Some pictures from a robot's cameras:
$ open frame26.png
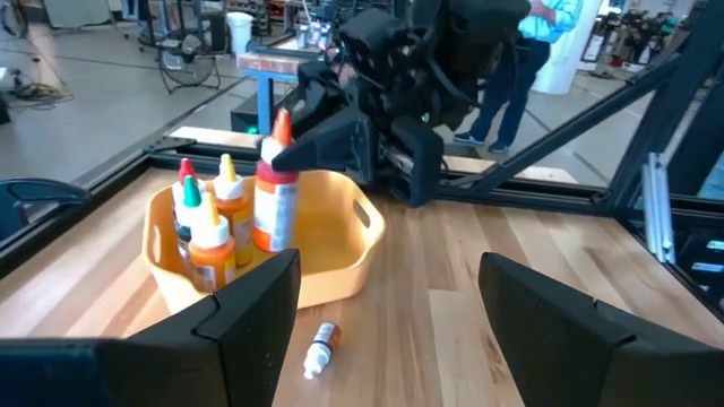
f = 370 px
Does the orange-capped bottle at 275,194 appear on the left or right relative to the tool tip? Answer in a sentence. With the gripper as reference, the orange-capped bottle at 275,194 sits to the left.
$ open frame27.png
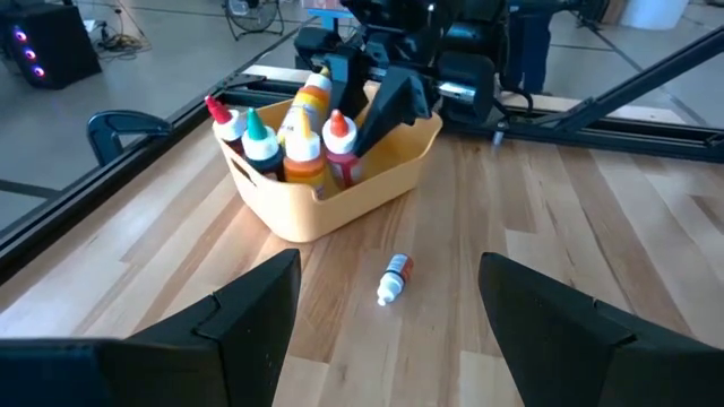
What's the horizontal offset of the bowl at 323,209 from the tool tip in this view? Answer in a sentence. Measured left/right from the fingertips, the bowl at 323,209 sits 4.6 cm to the left.
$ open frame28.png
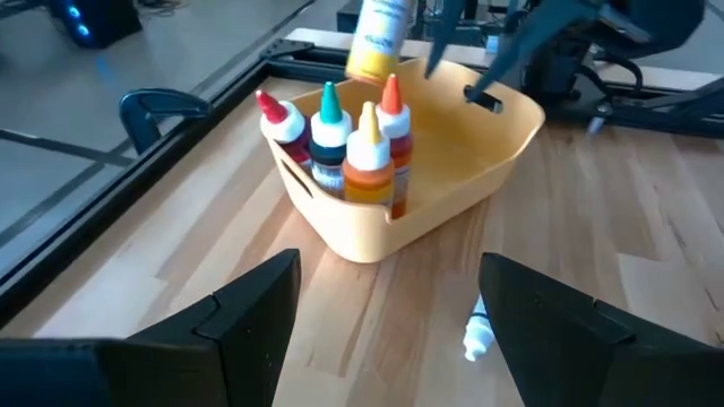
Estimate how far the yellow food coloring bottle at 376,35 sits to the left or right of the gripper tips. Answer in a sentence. The off-center distance of the yellow food coloring bottle at 376,35 from the gripper centerline is 0.3 cm to the left.
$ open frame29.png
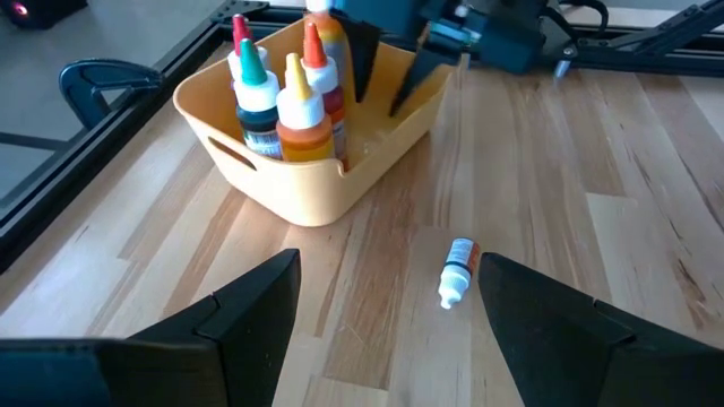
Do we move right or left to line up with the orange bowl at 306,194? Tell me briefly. The orange bowl at 306,194 lies to the gripper's left.
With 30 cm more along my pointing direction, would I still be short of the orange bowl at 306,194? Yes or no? no
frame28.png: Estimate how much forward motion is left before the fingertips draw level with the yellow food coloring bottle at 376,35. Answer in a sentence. In the gripper's forward direction, the gap from the tips to the yellow food coloring bottle at 376,35 measures 17.3 cm.
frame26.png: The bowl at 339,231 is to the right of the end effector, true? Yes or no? no
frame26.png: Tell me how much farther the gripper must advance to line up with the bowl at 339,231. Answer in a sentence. Depth-wise, along the approach, the bowl at 339,231 lies in front of the fingers by 31.4 cm.
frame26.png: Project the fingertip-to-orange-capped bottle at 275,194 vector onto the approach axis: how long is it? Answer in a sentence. The gripper's remaining advance to be level with the orange-capped bottle at 275,194 is 19.0 cm.
